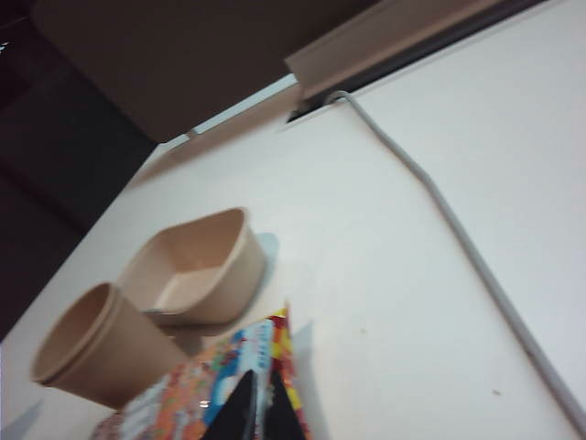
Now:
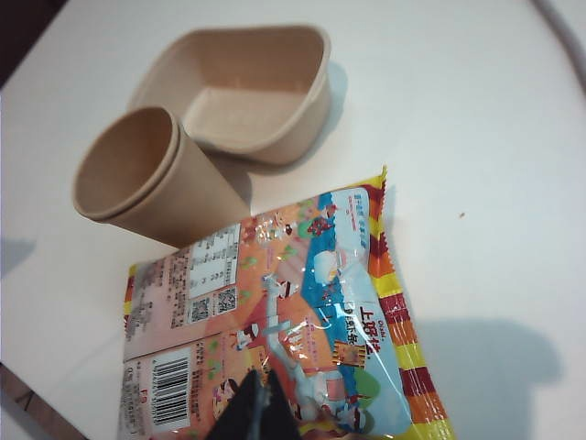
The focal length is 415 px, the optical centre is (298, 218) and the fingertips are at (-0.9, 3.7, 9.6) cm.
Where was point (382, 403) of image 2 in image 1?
out of view
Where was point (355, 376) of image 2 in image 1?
out of view
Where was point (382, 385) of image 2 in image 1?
out of view
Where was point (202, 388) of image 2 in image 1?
out of view
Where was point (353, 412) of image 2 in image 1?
out of view
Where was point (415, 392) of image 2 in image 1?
out of view
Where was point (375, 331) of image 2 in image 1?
out of view
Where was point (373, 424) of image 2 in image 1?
out of view
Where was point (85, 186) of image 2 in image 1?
[43, 358]
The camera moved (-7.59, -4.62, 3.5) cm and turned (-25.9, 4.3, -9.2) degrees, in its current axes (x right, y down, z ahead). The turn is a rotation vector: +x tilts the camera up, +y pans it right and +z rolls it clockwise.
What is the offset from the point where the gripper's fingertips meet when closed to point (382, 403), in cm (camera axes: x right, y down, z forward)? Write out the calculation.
Match in image 1: out of view, so can't triangulate
Depth by eye ≈ 17.2 cm
Right of the camera = (x - centre x) × depth / focal length = (382 - 298) × 17.2 / 415 = 3.5 cm
Down from the camera = (y - centre y) × depth / focal length = (403 - 218) × 17.2 / 415 = 7.7 cm
From the fingertips = (right, down, depth) - fingertips = (3.5, 7.7, 17.2) - (-0.9, 3.7, 9.6) = (4.4, 4.0, 7.6) cm
Between the fingers? no
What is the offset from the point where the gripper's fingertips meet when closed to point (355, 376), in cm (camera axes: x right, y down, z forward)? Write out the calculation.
Match in image 1: out of view, so can't triangulate
Depth by eye ≈ 17.6 cm
Right of the camera = (x - centre x) × depth / focal length = (355 - 298) × 17.6 / 415 = 2.4 cm
Down from the camera = (y - centre y) × depth / focal length = (376 - 218) × 17.6 / 415 = 6.7 cm
From the fingertips = (right, down, depth) - fingertips = (2.4, 6.7, 17.6) - (-0.9, 3.7, 9.6) = (3.3, 3.0, 8.0) cm
Between the fingers? no
